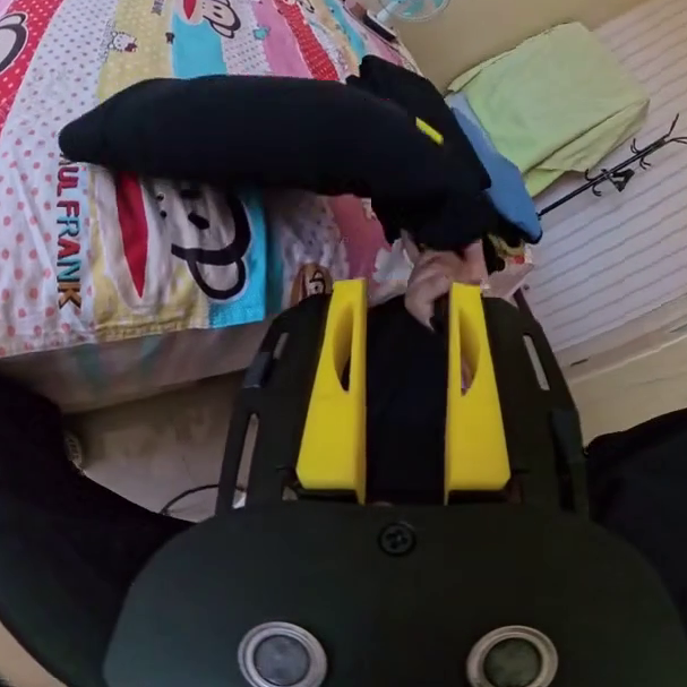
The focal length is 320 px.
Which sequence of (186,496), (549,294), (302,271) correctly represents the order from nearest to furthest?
(302,271) < (186,496) < (549,294)

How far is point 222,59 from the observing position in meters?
0.430

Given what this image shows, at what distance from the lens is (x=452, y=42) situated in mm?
1366

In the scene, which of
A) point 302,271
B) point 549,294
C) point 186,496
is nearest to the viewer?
point 302,271

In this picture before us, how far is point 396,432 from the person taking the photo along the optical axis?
17.42 inches

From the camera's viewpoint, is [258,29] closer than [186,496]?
Yes

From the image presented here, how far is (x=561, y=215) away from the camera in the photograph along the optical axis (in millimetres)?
1800

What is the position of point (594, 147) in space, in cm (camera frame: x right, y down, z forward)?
(156.5, -122.0, 133.6)

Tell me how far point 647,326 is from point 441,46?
233.4 cm

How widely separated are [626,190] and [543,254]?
0.791m

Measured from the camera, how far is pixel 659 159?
116.3cm

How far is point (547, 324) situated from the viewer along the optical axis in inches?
82.67

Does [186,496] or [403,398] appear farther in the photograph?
[186,496]

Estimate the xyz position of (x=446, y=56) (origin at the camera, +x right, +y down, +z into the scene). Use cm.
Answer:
(59.7, -190.4, 148.1)

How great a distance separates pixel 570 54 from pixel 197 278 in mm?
2553

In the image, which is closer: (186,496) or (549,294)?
(186,496)

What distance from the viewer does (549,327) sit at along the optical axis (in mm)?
2096

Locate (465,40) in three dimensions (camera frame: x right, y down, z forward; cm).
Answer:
(69.8, -196.0, 134.7)

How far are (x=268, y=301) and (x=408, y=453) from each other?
0.266 meters

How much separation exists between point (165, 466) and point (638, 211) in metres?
2.781

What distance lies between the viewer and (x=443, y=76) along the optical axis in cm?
166.0

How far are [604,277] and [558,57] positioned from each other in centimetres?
163.1

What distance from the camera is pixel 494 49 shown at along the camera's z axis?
55.65 inches
